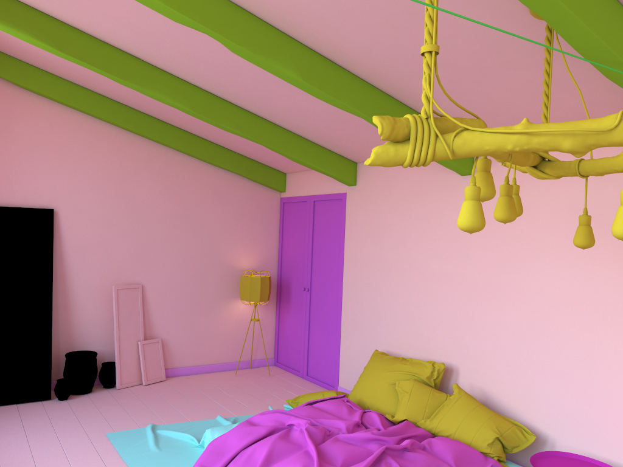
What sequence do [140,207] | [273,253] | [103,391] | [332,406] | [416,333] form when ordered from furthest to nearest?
[273,253], [140,207], [103,391], [416,333], [332,406]

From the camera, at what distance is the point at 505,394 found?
15.7ft

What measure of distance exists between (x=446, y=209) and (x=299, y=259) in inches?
113

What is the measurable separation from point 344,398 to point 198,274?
312 centimetres

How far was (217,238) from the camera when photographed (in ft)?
25.3

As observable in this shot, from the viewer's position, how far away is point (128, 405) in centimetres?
610

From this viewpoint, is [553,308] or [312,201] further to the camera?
[312,201]

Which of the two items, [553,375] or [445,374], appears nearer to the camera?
[553,375]

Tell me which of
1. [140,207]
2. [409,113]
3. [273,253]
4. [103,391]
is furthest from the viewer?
[273,253]

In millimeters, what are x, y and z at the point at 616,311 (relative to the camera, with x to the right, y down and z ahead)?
(2264, 535, 4011)

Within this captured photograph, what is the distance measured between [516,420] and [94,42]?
5.10 meters

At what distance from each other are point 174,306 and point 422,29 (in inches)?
205

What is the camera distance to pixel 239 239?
311 inches

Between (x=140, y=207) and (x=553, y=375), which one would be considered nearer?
(x=553, y=375)

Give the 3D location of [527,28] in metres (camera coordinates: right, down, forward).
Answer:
(1.28, -1.25, 3.20)

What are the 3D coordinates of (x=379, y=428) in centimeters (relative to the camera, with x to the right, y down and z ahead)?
(59, 162, 462)

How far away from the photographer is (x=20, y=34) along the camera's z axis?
4689mm

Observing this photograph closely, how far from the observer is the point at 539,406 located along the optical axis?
4.51 m

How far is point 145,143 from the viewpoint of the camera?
23.4 ft

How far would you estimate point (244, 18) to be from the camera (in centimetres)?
382

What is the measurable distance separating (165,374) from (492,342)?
445 centimetres

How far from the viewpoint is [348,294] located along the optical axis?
6.75 meters

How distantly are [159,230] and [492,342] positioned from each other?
4496 millimetres
